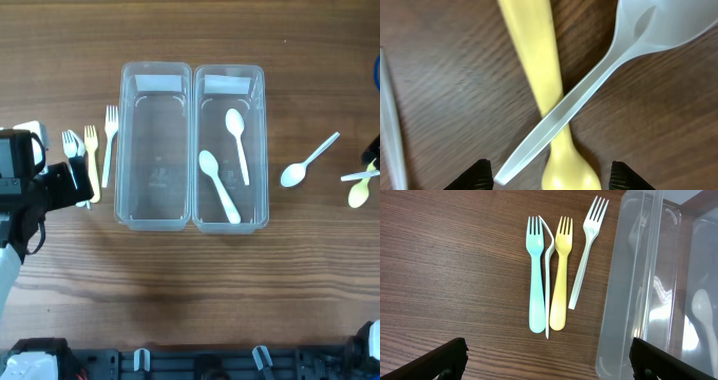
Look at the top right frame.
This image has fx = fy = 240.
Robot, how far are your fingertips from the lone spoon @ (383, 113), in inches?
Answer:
4.6 inches
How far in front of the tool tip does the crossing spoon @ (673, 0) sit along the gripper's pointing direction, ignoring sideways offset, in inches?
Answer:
1.2 inches
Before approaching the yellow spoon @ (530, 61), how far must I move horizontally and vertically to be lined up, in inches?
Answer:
0.4 inches to the left / 1.3 inches up
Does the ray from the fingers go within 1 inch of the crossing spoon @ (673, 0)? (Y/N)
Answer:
N
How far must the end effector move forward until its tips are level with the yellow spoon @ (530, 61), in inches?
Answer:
1.3 inches
